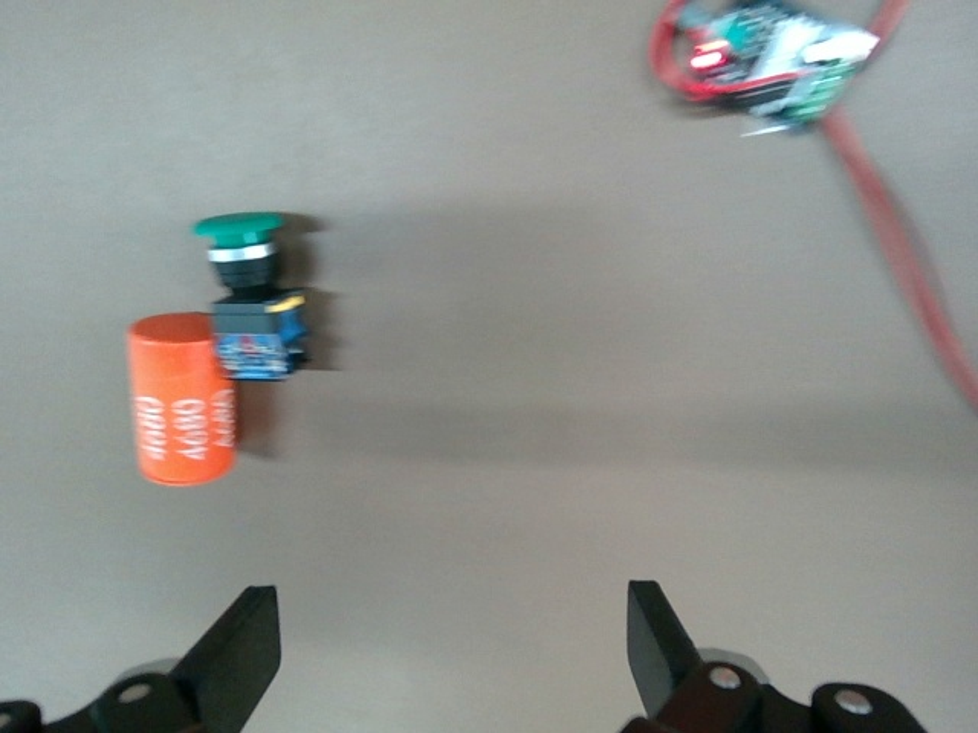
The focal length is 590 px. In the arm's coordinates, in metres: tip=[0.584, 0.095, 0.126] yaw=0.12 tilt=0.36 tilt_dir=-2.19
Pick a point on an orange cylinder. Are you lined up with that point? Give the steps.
Orange cylinder: at (181, 397)
Spot straight below the gripper: (541, 406)
Gap right in the image ≈ -0.171 m
Gap up in the image ≈ 0.007 m
Image right, in the arm's axes = (cos(yaw), sin(yaw)) = (cos(0.12), sin(0.12)) = (0.993, 0.120)
Image up, in the arm's axes = (-sin(yaw), cos(yaw)) = (-0.120, 0.993)
Move = gap right × image right + gap up × image up = -0.171 × (0.993, 0.120) + 0.007 × (-0.120, 0.993) = (-0.171, -0.014) m
Target = tip + move = (0.584, 0.095) + (-0.171, -0.014) = (0.413, 0.081) m
Length of the move = √((-0.171)² + (-0.014)²) = 0.172 m
Lined up (within 0.02 m)? 0.172 ≥ 0.02, so no
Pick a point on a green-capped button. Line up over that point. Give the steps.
Green-capped button: at (251, 295)
Spot straight below the gripper: (541, 406)
Gap right in the image ≈ -0.135 m
Gap up in the image ≈ 0.055 m
Image right, in the arm's axes = (cos(yaw), sin(yaw)) = (cos(0.12), sin(0.12)) = (0.993, 0.120)
Image up, in the arm's axes = (-sin(yaw), cos(yaw)) = (-0.120, 0.993)
Move = gap right × image right + gap up × image up = -0.135 × (0.993, 0.120) + 0.055 × (-0.120, 0.993) = (-0.141, 0.038) m
Target = tip + move = (0.584, 0.095) + (-0.141, 0.038) = (0.443, 0.133) m
Length of the move = √((-0.141)² + 0.038²) = 0.146 m
Lined up to begin with (within 0.02 m)? 0.146 ≥ 0.02, so no
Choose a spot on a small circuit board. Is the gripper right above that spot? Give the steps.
Small circuit board: at (757, 60)
Spot straight below the gripper: (541, 406)
Gap right in the image ≈ 0.079 m
Gap up in the image ≈ 0.147 m
Image right, in the arm's axes = (cos(yaw), sin(yaw)) = (cos(0.12), sin(0.12)) = (0.993, 0.120)
Image up, in the arm's axes = (-sin(yaw), cos(yaw)) = (-0.120, 0.993)
Move = gap right × image right + gap up × image up = 0.079 × (0.993, 0.120) + 0.147 × (-0.120, 0.993) = (0.061, 0.155) m
Target = tip + move = (0.584, 0.095) + (0.061, 0.155) = (0.645, 0.250) m
Length of the move = √(0.061² + 0.155²) = 0.167 m
Lined up (within 0.02 m)? 0.167 ≥ 0.02, so no
